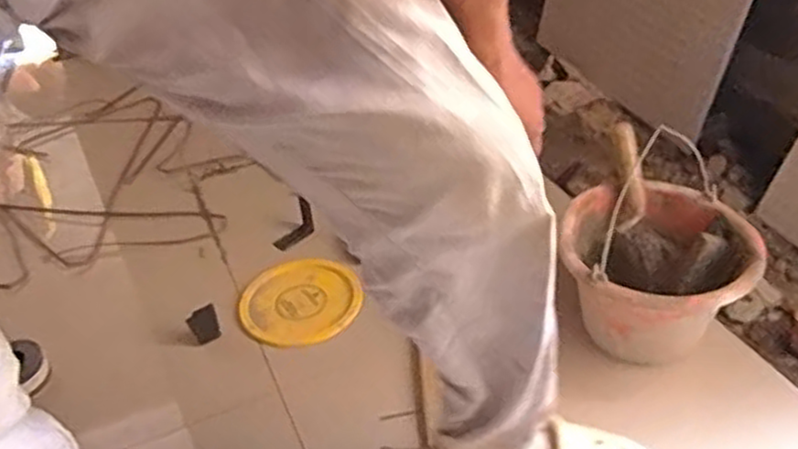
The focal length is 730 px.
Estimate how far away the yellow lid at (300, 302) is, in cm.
114.6
